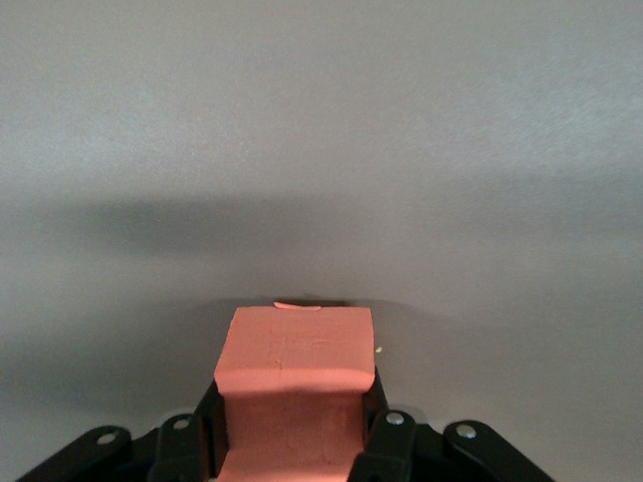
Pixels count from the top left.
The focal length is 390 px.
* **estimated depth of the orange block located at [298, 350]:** 14.5 cm
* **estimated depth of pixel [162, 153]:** 19.7 cm
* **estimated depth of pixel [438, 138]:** 18.5 cm
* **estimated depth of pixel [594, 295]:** 18.9 cm
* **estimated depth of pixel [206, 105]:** 19.0 cm
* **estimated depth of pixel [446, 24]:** 17.7 cm
